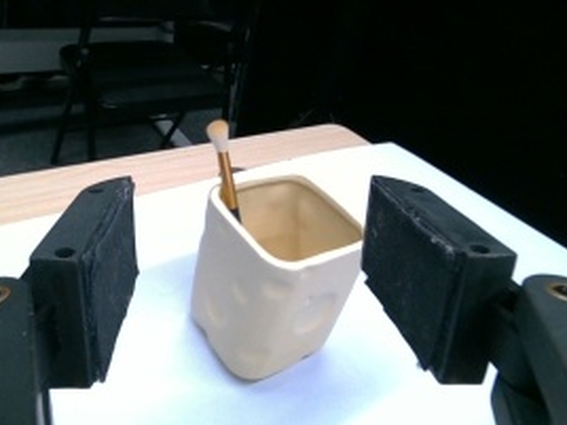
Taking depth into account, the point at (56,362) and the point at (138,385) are 0.225 m apart.
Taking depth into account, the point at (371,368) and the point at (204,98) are 1.037 m apart.
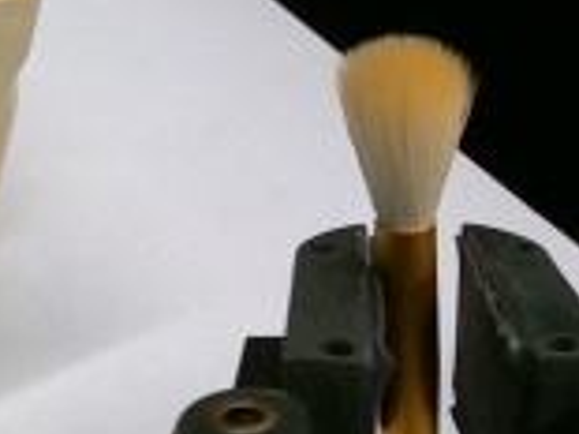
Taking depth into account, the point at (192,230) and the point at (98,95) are 0.100 m apart.
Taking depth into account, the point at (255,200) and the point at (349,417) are 0.326 m apart.
